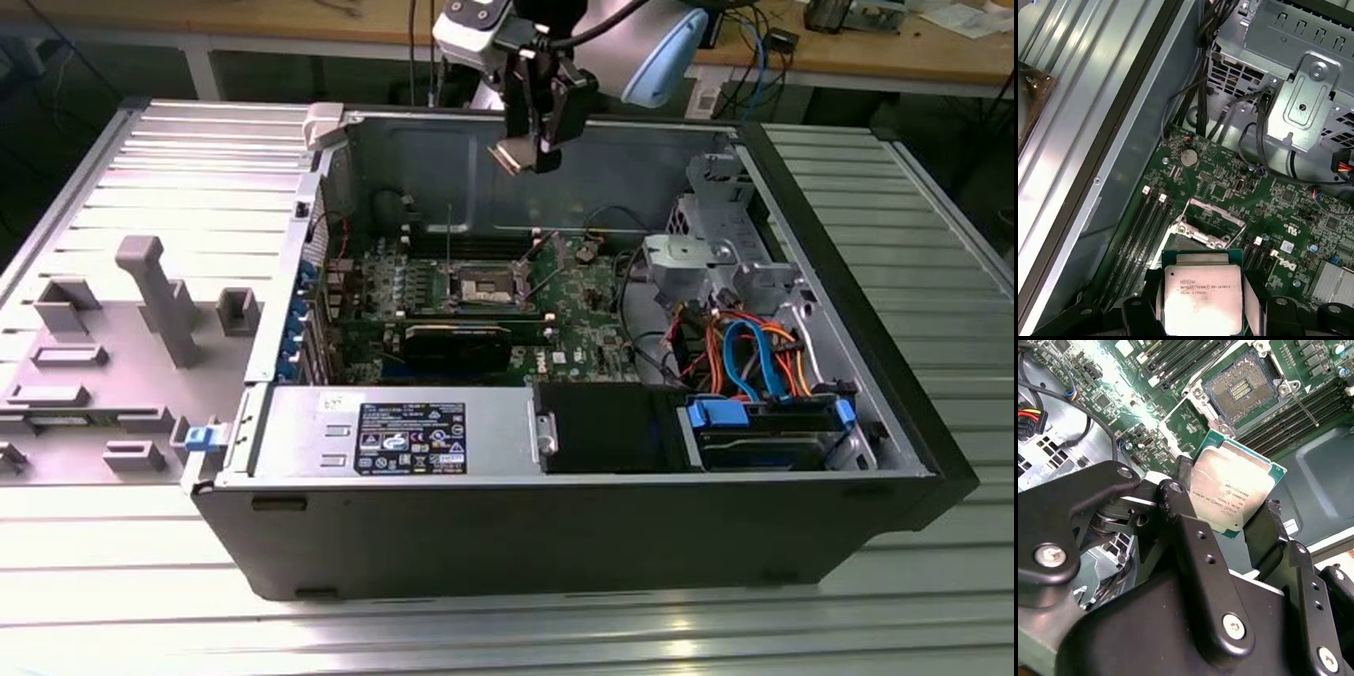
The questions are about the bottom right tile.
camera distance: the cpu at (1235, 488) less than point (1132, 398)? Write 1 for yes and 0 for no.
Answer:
1
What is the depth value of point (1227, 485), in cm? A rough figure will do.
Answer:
roughly 14 centimetres
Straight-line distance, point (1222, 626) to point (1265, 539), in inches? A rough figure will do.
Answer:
roughly 3 inches
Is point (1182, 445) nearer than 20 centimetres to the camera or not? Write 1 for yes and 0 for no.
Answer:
0
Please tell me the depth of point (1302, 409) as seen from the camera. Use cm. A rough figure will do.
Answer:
roughly 28 centimetres
